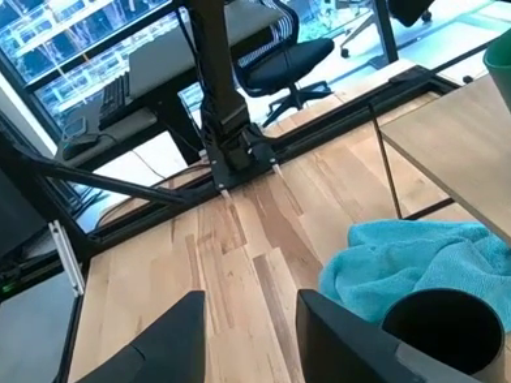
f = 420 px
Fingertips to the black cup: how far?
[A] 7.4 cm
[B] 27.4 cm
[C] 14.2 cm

[B] 27.4 cm

